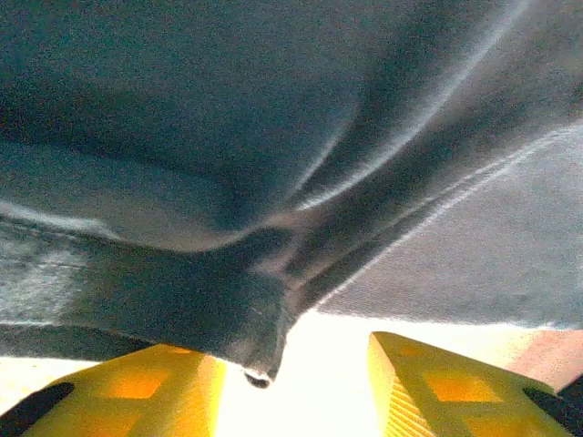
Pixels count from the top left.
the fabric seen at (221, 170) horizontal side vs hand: Left
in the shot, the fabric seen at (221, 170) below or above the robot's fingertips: Above
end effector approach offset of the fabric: 0.4 inches
